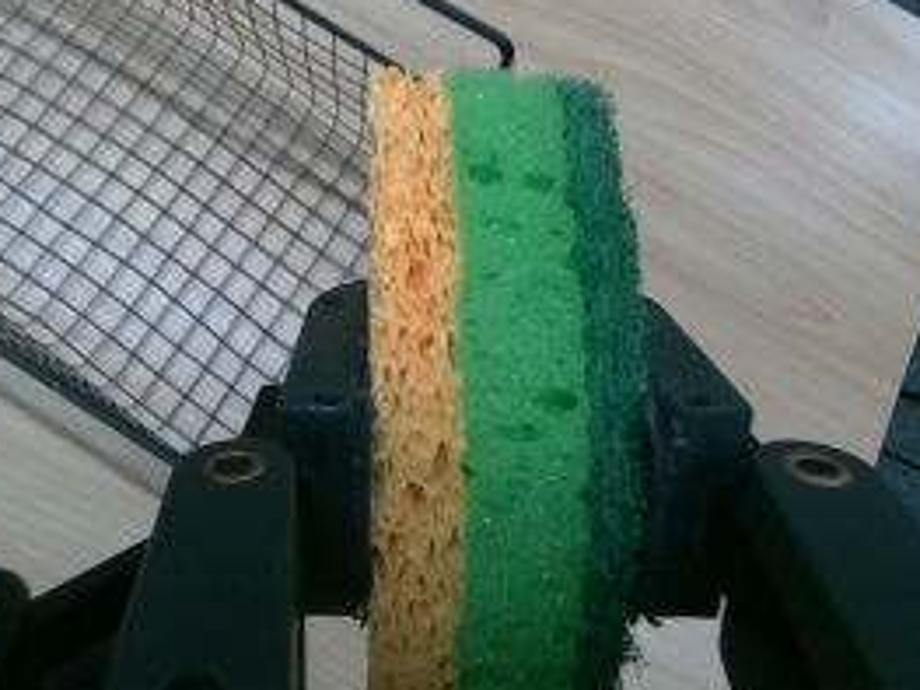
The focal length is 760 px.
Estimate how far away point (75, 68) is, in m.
0.32
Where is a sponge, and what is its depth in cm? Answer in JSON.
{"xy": [512, 362], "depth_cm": 7.6}
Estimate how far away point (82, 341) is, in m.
0.28
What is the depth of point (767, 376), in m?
0.32
